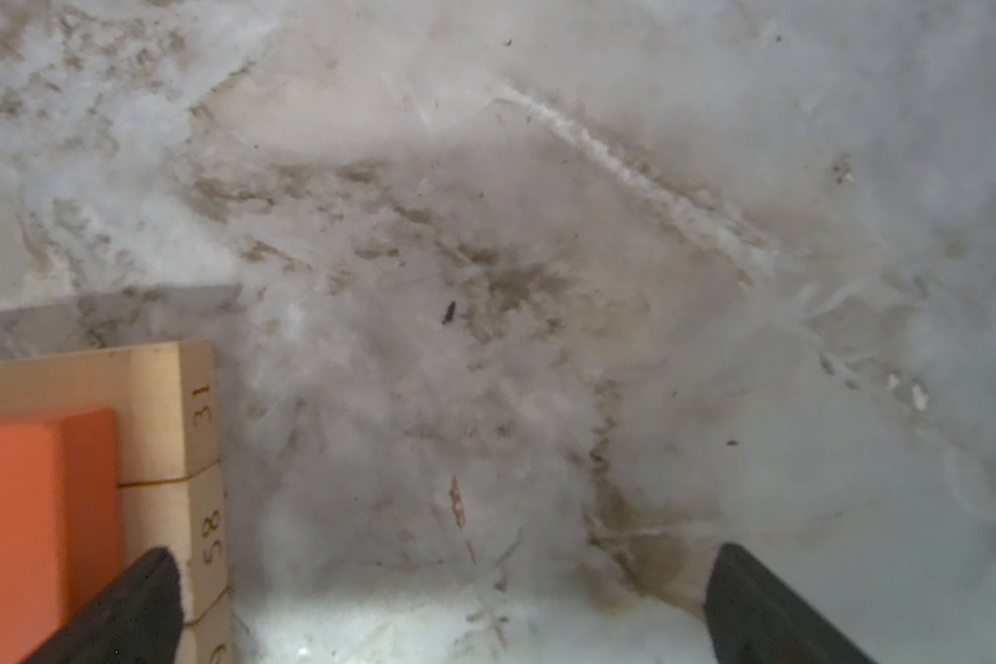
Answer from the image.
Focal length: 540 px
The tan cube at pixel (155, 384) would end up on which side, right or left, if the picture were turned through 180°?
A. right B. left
A

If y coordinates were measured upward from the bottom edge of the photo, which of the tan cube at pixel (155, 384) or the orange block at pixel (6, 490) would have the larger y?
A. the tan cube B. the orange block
A

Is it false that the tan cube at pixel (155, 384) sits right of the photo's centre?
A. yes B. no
A

